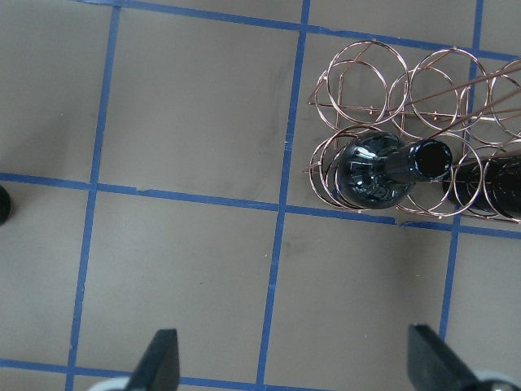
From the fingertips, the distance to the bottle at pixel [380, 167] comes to 19.4cm.
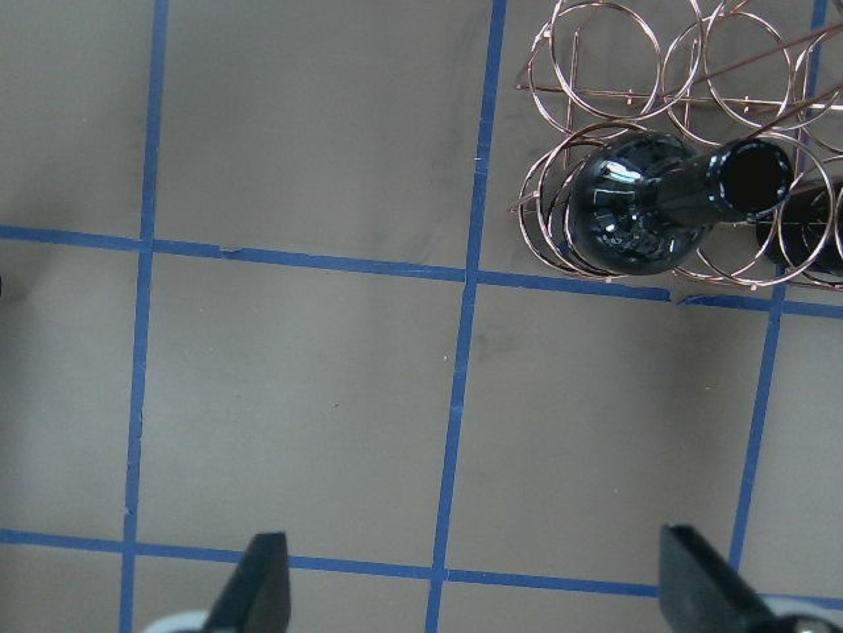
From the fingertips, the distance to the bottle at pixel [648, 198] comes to 18.0cm.
